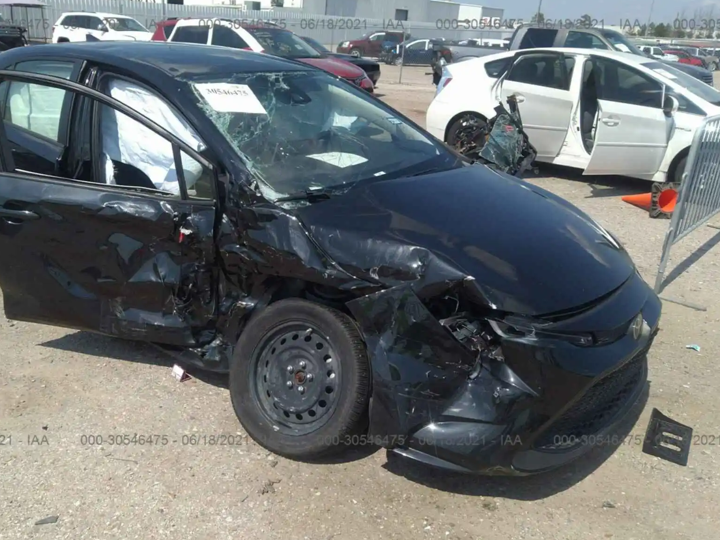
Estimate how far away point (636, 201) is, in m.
7.852
